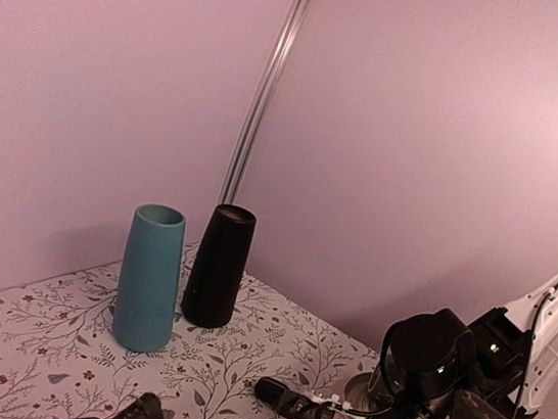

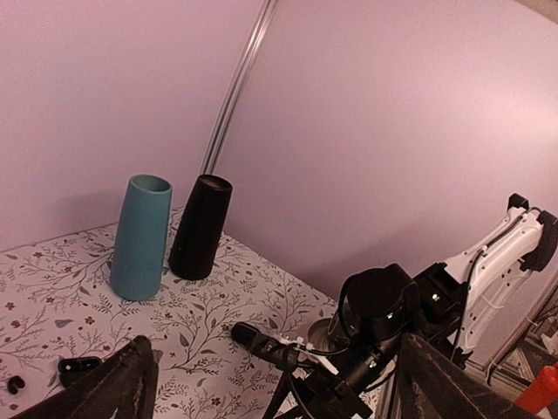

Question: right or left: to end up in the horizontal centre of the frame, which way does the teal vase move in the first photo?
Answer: right

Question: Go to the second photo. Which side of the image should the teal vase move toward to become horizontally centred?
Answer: right

